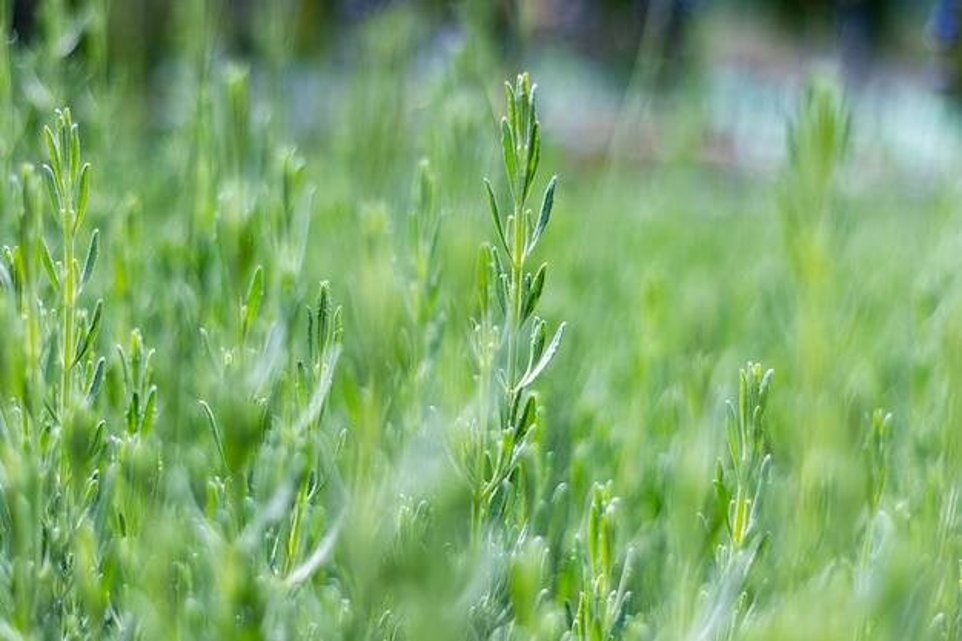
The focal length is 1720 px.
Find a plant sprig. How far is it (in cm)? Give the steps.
Location: (512, 302)
Edges: (490, 517), (524, 74)
Span in pixels = sqrt((524 - 490)^2 + (517 - 74)^2) = 444 px
Physical span: about 15.9 cm
Distance = focal length * physical span / span in pixels = 1720 * 15.9 / 444 = 61.6 cm
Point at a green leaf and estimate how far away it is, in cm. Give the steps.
Location: (532, 157)
Edges: (526, 199), (534, 111)
Span in pixels = sqrt((534 - 526)^2 + (199 - 111)^2) = 88 px
Physical span: about 3.1 cm
Distance = focal length * physical span / span in pixels = 1720 * 3.1 / 88 = 60.6 cm
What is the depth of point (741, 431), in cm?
61.7
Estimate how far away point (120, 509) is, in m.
0.66
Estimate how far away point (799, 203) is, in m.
0.81
